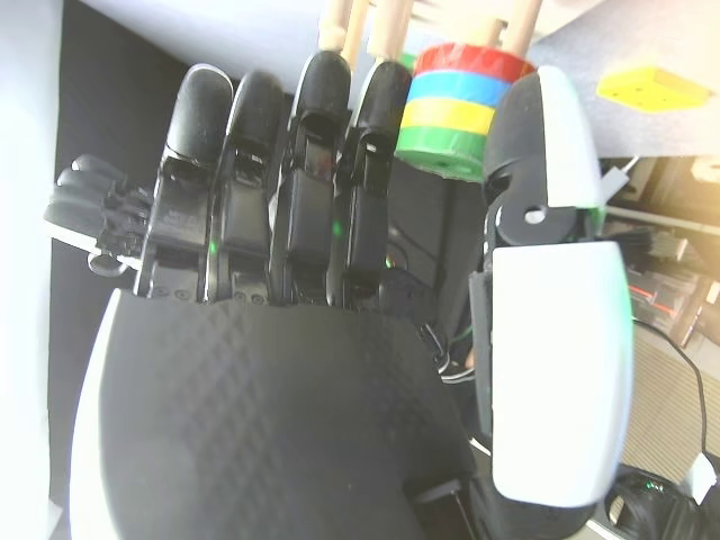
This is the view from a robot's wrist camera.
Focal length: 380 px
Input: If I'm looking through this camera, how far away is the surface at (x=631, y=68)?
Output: About 21.1 centimeters.
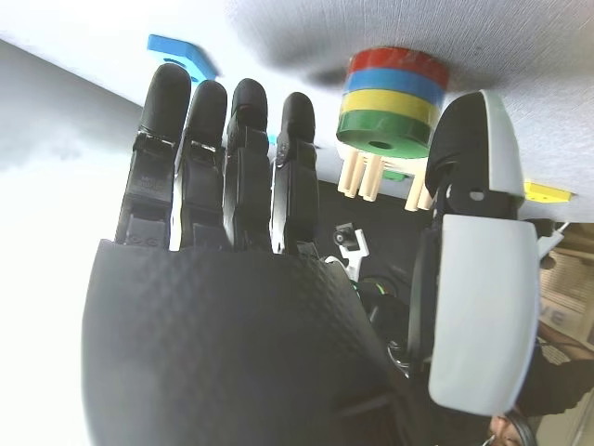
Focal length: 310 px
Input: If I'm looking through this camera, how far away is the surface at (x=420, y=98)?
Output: About 12.1 centimeters.
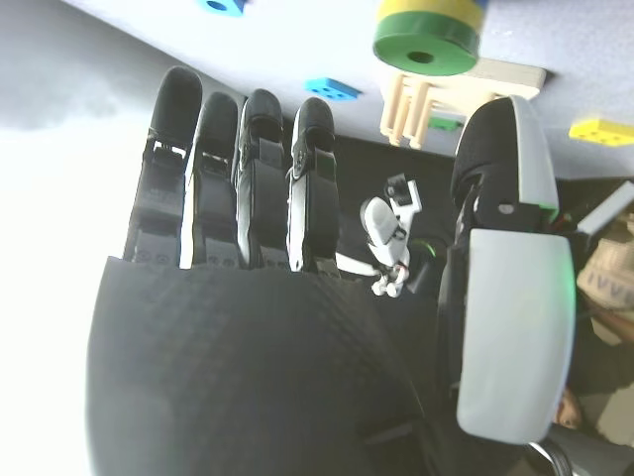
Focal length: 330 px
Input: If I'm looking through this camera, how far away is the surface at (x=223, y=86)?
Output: About 51.2 centimeters.
